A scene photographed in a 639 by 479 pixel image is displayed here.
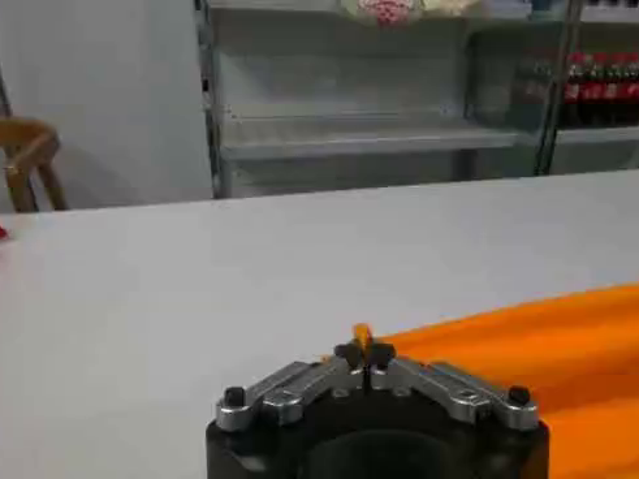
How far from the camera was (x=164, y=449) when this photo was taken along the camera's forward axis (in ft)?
0.713

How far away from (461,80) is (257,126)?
2.608ft

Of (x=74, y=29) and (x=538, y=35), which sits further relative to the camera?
(x=74, y=29)

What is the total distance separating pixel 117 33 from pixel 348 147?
90.2 centimetres

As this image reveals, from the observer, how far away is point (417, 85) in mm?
1562

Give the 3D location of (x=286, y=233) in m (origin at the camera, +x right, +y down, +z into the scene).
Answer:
(-0.034, -0.006, 0.464)

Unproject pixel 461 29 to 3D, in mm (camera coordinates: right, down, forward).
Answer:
(506, -748, 1511)

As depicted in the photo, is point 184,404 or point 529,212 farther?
point 529,212

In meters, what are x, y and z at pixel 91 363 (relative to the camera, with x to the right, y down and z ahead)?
(-0.145, 0.079, 0.278)

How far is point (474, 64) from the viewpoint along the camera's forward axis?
151.4cm

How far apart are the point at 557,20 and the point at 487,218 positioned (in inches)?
37.86

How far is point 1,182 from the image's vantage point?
155.5 centimetres

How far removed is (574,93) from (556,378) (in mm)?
1392

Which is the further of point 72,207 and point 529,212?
point 72,207

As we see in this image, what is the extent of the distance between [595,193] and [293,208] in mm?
422

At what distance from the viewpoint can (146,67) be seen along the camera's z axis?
4.970 feet

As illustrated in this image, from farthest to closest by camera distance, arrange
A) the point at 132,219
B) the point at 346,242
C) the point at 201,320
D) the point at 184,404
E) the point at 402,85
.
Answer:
the point at 402,85 > the point at 132,219 > the point at 346,242 > the point at 201,320 > the point at 184,404

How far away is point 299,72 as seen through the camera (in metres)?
1.462

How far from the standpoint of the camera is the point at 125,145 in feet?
5.280

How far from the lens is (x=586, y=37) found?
1582 mm

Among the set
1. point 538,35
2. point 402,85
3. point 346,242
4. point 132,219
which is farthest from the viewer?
point 402,85

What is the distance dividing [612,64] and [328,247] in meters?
1.425

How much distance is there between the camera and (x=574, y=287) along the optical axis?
0.354 meters
